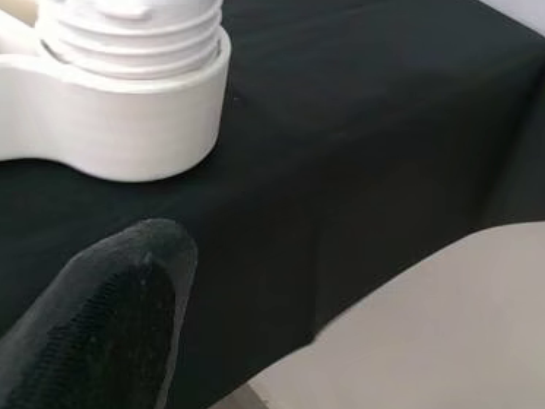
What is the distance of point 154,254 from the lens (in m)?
0.09

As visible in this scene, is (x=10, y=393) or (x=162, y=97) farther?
(x=162, y=97)

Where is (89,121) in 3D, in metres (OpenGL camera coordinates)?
(-0.059, 0.027, -0.204)

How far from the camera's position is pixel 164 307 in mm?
88

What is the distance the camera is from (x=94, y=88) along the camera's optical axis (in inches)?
7.59

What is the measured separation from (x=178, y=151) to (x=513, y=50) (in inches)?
8.56

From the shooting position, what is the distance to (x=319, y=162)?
0.855 feet

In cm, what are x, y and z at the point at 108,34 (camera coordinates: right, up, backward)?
(-4.8, 5.1, -18.2)

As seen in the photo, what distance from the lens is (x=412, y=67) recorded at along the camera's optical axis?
307mm

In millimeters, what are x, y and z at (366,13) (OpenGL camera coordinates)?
(55, 111, -342)

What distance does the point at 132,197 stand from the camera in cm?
22.3

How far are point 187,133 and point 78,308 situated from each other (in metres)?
0.15

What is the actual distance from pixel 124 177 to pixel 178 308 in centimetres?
13.3

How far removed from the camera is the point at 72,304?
74 mm

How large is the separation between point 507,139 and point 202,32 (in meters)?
0.24

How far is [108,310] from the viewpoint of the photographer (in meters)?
0.07

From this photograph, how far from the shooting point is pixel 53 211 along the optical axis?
0.21 metres

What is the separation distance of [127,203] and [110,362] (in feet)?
0.51

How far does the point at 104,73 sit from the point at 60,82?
0.01m
